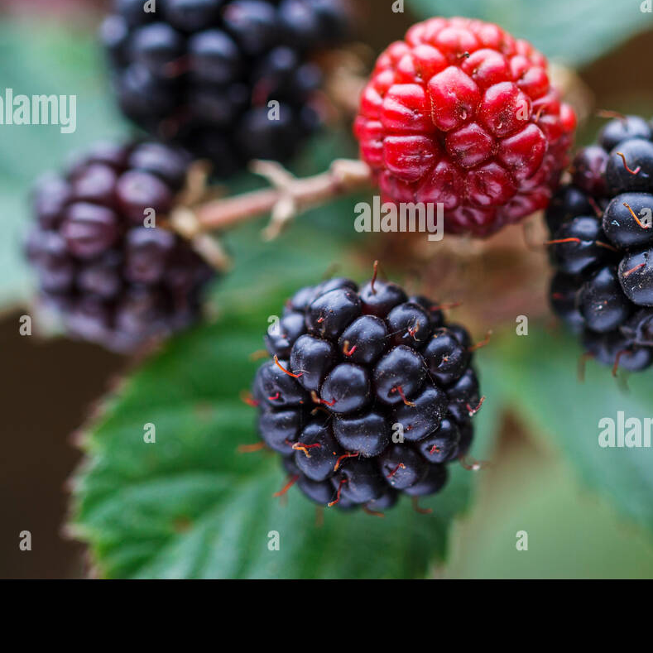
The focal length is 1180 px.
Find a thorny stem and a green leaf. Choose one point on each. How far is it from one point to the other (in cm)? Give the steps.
Thorny stem: at (271, 200), depth ≈ 8.7 cm
Green leaf: at (228, 484), depth ≈ 9.2 cm
Gap across the image ≈ 2.2 cm
Depth gap = 9.2 - 8.7 = 0.5 cm
Total distance = sqrt(gap across the image^2 + depth gap^2) = sqrt(2.2^2 + 0.5^2) = 2.3 cm
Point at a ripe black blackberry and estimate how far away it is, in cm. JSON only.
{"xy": [225, 36], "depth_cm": 9.2}
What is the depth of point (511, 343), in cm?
10.5
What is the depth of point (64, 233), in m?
0.088
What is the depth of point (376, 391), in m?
0.076
